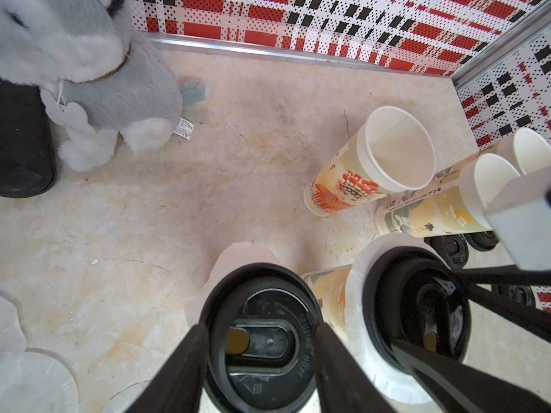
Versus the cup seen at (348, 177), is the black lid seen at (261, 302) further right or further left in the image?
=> left
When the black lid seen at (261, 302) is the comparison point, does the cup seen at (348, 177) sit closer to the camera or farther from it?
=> farther
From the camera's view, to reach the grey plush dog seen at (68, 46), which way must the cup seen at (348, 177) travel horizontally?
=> left
